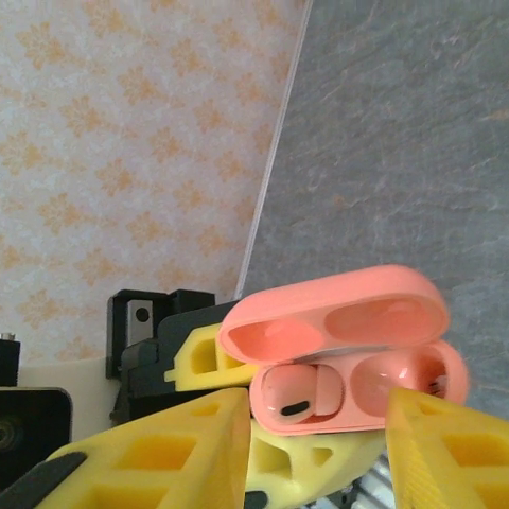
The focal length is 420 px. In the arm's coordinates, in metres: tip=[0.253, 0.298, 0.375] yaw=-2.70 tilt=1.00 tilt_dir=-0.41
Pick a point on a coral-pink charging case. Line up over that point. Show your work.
Coral-pink charging case: pixel (345, 351)
Where the gripper would land: (364, 400)
Offset right in the image ≈ -0.004 m
Offset up in the image ≈ 0.012 m
Image right, in the arm's axes = (cos(yaw), sin(yaw)) = (cos(-2.70), sin(-2.70)) = (-0.904, -0.427)
Image up, in the arm's axes = (-sin(yaw), cos(yaw)) = (0.427, -0.904)
Move = offset right × image right + offset up × image up = -0.004 × (-0.904, -0.427) + 0.012 × (0.427, -0.904) = (0.009, -0.009) m
New position = tip + move = (0.253, 0.298) + (0.009, -0.009) = (0.262, 0.289) m
Distance to move = √(0.009² + (-0.009)²) = 0.013 m
Lined up before moving (within 0.02 m)? 0.013 < 0.02, so yes
